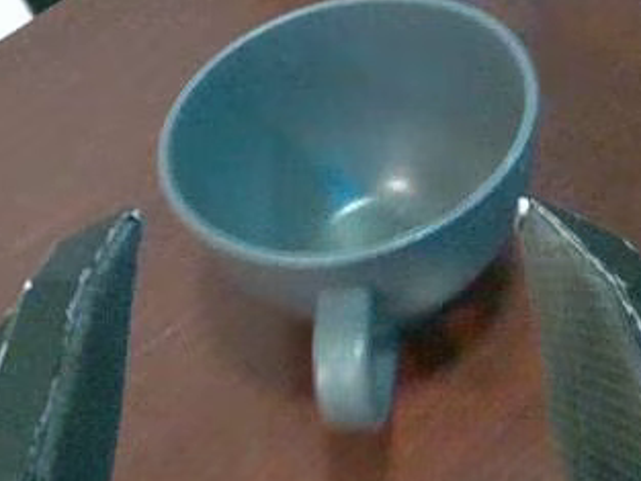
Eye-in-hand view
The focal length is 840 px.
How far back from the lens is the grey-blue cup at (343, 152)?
26.5 cm

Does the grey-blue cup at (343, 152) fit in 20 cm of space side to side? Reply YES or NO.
YES

